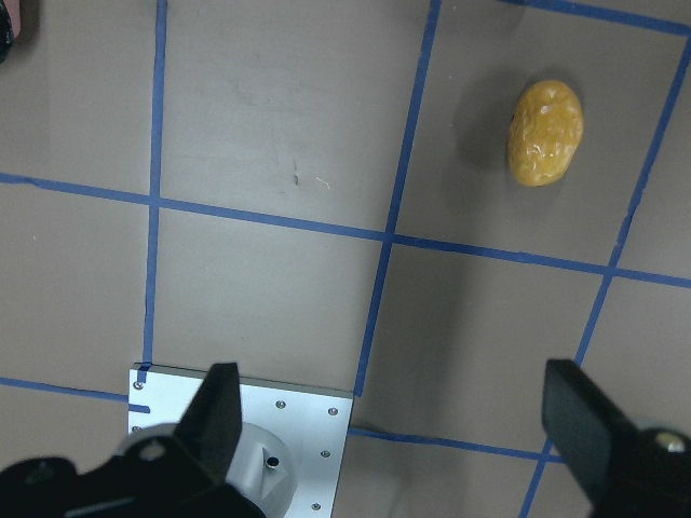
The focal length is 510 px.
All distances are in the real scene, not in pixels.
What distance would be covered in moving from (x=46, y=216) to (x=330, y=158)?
290 millimetres

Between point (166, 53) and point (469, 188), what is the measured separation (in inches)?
12.19

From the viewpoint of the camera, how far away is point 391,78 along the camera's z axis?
466 millimetres

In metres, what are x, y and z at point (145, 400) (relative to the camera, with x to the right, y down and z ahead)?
(-0.229, 0.158, 0.553)

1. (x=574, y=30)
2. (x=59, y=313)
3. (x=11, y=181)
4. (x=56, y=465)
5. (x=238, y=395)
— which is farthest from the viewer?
(x=59, y=313)

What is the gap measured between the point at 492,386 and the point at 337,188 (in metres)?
0.29

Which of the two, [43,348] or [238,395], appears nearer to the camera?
[238,395]

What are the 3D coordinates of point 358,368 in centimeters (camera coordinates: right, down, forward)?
(0.5, 12.4, 56.3)

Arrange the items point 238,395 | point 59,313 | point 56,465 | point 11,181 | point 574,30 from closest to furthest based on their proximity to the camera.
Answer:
point 56,465 → point 238,395 → point 574,30 → point 11,181 → point 59,313

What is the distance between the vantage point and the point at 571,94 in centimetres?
44.0

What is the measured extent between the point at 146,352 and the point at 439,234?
0.34 m

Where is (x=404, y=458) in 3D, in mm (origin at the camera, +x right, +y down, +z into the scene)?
(59, 240, 602)

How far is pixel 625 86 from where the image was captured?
0.47m

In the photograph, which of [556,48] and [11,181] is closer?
[556,48]

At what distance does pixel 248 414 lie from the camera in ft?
1.83

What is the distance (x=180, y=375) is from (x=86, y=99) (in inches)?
11.51

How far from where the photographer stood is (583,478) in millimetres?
119

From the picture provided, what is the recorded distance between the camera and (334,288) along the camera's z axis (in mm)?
532

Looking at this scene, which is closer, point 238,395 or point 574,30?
point 238,395

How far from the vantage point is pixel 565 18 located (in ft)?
1.48

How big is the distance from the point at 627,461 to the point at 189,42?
18.54 inches

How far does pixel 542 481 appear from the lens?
2.018ft

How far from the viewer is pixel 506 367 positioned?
56.5 cm
